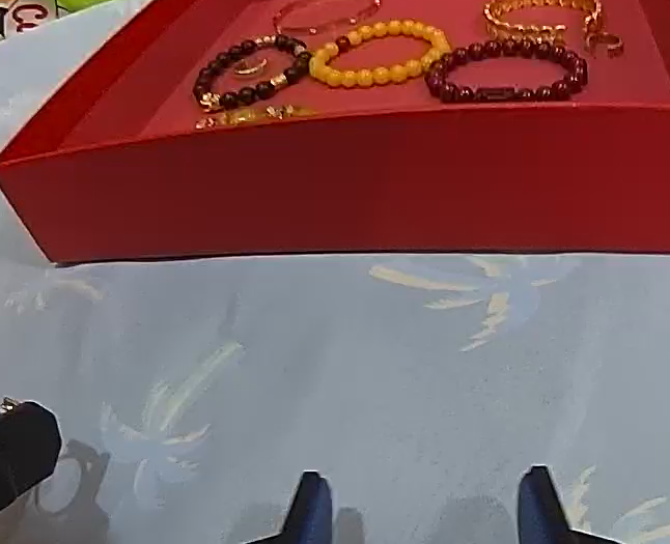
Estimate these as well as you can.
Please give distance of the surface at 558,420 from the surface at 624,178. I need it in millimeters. About 64 millimeters.
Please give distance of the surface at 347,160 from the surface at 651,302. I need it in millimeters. About 89 millimeters.
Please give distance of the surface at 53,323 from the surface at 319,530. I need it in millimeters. About 146 millimeters.
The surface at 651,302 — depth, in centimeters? Looks like 15.6 centimeters.
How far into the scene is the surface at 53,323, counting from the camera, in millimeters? 211 millimeters, roughly.
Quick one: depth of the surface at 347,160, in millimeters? I'd say 168 millimeters.
